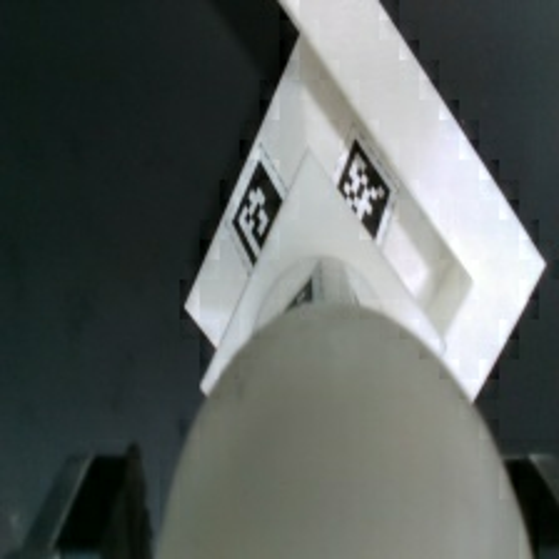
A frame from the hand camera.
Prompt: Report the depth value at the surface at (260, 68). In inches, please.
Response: About 7.0 inches

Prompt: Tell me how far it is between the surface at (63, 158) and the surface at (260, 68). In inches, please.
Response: About 3.7 inches

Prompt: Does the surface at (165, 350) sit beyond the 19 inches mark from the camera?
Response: Nope

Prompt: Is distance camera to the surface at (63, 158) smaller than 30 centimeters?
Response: Yep

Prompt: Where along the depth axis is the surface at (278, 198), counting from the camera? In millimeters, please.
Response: About 165 millimeters

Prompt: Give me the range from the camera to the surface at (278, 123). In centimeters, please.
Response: About 16.8 centimeters

